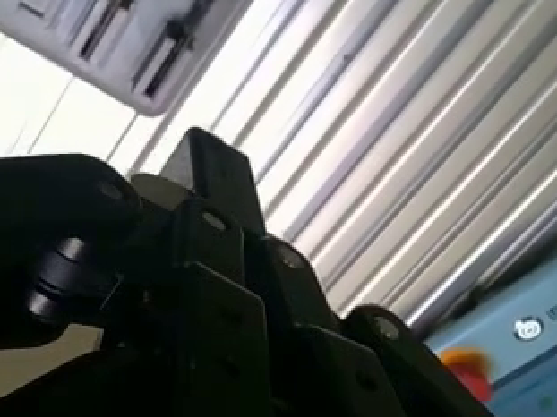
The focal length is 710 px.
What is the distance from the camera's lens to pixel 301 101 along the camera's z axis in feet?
1.248

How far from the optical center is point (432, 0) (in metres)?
0.362

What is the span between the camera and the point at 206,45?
0.350 meters

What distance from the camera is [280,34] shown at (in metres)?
0.361

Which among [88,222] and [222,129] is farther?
[222,129]

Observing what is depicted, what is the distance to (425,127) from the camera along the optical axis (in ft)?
1.303

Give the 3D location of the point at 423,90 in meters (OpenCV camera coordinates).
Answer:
(0.075, -0.063, 0.386)

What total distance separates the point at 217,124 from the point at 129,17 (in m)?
0.076

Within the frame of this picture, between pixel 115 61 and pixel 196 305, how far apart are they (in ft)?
0.916

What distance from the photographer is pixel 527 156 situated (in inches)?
16.29

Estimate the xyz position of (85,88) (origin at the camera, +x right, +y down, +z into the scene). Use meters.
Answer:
(-0.101, -0.063, 0.361)

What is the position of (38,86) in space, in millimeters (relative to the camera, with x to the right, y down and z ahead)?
(-125, -64, 357)

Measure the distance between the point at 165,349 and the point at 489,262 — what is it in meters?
0.388

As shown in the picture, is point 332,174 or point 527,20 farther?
point 332,174

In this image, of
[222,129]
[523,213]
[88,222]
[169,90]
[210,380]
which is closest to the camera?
[210,380]

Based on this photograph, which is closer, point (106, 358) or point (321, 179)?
point (106, 358)

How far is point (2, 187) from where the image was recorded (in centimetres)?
9.5

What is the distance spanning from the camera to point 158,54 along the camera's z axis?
32.8 cm

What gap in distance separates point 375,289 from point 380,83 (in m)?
0.133

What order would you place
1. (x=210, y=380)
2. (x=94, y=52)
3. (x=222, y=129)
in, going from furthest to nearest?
(x=222, y=129)
(x=94, y=52)
(x=210, y=380)

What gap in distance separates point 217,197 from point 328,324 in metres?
0.035

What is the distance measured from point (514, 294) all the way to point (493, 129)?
9.7cm

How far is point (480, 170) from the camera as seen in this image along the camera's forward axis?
415 mm
